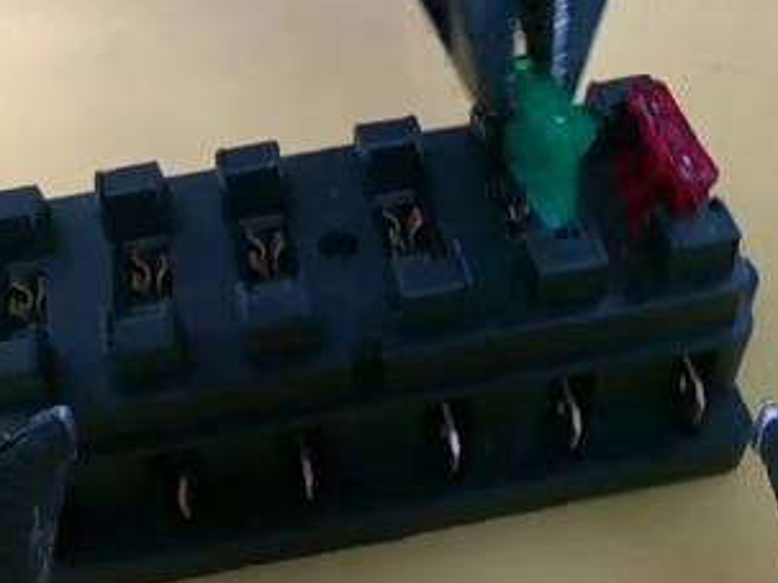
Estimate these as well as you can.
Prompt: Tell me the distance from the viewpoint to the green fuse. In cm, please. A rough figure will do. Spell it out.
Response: eleven centimetres

